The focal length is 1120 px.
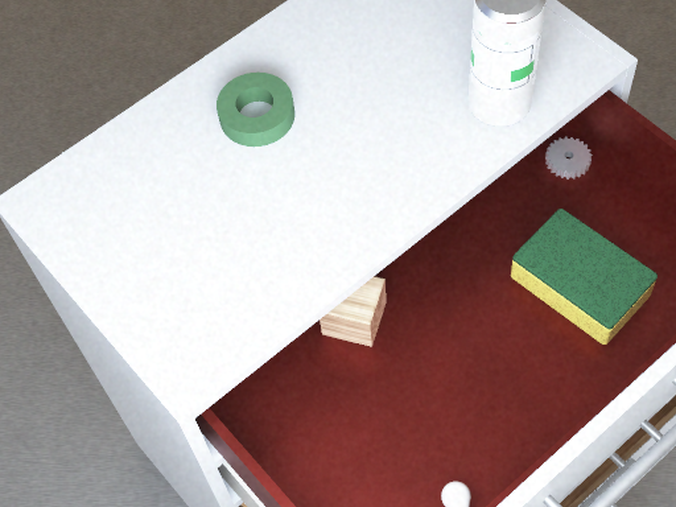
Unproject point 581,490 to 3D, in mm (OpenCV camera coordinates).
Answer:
(264, 257, 1208)

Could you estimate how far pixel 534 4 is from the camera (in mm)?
822

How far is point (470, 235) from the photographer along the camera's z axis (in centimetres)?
100.4

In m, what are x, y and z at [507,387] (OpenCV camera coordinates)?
(0.141, 0.111, 0.927)

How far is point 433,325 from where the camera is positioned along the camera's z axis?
3.150 feet

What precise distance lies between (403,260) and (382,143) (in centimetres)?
11.8

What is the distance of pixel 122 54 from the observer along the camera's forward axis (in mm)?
1729

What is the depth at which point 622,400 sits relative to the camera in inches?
32.20

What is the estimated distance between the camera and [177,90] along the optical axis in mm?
975

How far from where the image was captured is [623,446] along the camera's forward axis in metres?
1.230

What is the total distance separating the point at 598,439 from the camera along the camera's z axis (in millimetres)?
814
